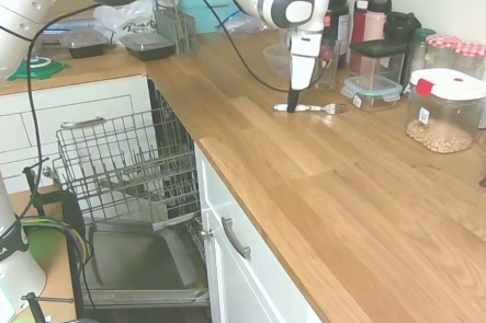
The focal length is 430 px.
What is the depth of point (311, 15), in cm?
92.4
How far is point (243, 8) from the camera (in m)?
0.963
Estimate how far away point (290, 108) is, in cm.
109.2
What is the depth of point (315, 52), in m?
0.949
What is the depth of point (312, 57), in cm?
96.1
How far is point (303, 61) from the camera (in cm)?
95.5
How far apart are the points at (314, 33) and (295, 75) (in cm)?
10.6
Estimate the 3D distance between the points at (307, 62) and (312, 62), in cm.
1.0
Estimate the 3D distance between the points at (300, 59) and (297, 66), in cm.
1.5
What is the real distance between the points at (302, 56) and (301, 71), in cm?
3.4
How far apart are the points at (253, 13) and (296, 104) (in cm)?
25.4
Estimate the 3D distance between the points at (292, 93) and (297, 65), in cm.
11.5
